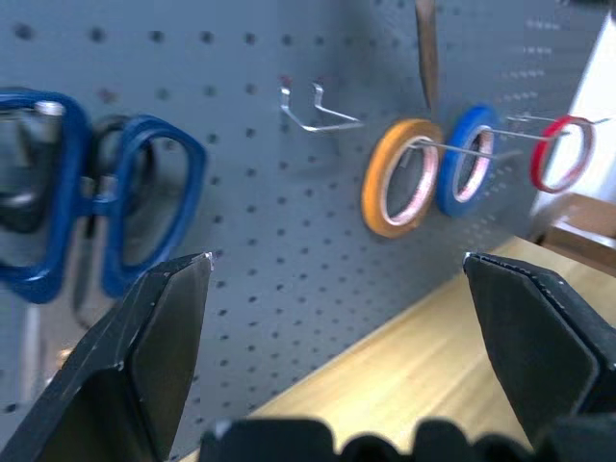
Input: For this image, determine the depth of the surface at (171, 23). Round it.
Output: It's roughly 17 cm from the lens.
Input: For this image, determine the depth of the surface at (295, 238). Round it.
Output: It's roughly 28 cm from the lens.
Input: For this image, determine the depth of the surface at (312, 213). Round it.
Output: It's roughly 28 cm from the lens.
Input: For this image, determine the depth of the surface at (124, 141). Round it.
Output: It's roughly 14 cm from the lens.
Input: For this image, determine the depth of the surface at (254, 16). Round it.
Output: It's roughly 19 cm from the lens.
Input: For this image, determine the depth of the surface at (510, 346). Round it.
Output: It's roughly 8 cm from the lens.
